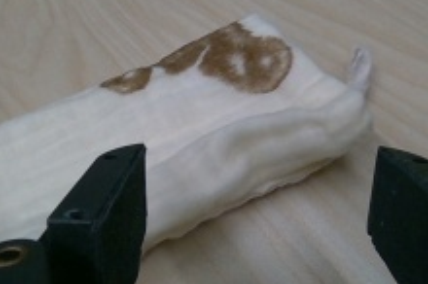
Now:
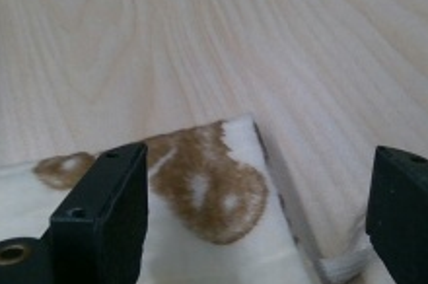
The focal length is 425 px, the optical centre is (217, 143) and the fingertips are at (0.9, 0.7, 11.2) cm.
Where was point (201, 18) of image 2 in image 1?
out of view
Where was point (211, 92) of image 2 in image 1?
[129, 46]
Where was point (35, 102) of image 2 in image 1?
out of view
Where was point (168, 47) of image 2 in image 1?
[85, 24]
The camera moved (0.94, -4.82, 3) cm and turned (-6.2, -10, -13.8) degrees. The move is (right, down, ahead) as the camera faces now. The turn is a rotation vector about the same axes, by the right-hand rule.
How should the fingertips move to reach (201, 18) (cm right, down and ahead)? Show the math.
Match in image 1: out of view, so can't triangulate
Depth by eye ≈ 17.1 cm
Right of the camera = (x − centre x) × depth ÷ focal length = (201 − 217) × 17.1 ÷ 425 = -0.6 cm
Down from the camera = (y − centre y) × depth ÷ focal length = (18 − 143) × 17.1 ÷ 425 = -5.0 cm
Offset = (right, down, depth) − fingertips = (-0.6, -5.0, 17.1) − (0.9, 0.7, 11.2) = (-1.5, -5.7, 5.9) cm
Would the fingertips close on that exact spot? no
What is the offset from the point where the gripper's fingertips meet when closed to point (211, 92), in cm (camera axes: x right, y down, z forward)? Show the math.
Match in image 1: (129, 46)
Lens distortion: small
With the camera's turn undone = (129, 46) rotated by (6.2, 10, 13.8) degrees = (234, -11)
Parallax in y = -11 − 92 = -103 px
Pixels from centre = -11 − 143 = -154 px
Depth = (focal length × move down − pixels from centre × move ahead) ÷ parallax = (425 × (-4.82) − (-154) × 3) ÷ (-103) = (-2048.5 − (-462)) ÷ (-103) = -1586.5 ÷ (-103) = 15.4 cm
Right of the camera = (x − centre x) × depth ÷ focal length = (211 − 217) × 15.4 ÷ 425 = -0.2 cm
Down from the camera = (y − centre y) × depth ÷ focal length = (92 − 143) × 15.4 ÷ 425 = -1.8 cm
Offset = (right, down, depth) − fingertips = (-0.2, -1.8, 15.4) − (0.9, 0.7, 11.2) = (-1.1, -2.5, 4.2) cm
Would the fingertips close on that exact spot? no
